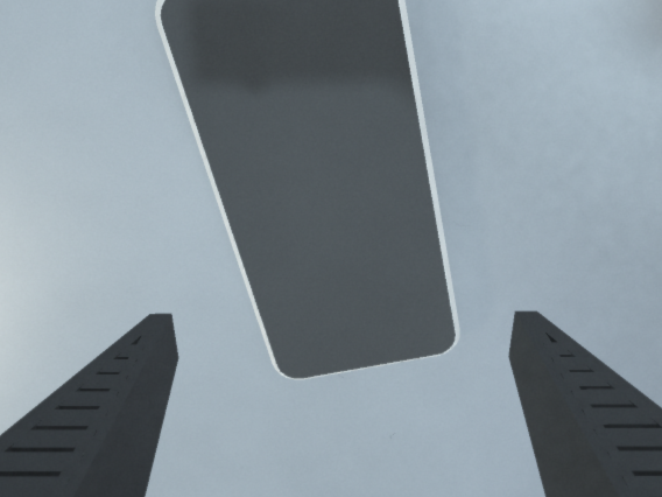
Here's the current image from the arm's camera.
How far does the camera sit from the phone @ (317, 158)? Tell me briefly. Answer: It's roughly 223 millimeters from the lens.
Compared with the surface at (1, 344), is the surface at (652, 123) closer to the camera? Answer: Yep
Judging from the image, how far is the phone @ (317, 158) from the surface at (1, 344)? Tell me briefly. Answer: Close to 153 millimeters.
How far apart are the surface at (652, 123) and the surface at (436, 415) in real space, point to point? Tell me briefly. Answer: I'd say 144 millimeters.
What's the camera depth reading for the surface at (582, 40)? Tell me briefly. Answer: About 212 millimeters from the camera.
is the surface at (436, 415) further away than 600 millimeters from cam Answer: Nope
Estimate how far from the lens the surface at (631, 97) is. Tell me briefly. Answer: Its depth is about 221 millimeters.
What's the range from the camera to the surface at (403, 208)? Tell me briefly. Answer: Somewhere near 232 millimeters.
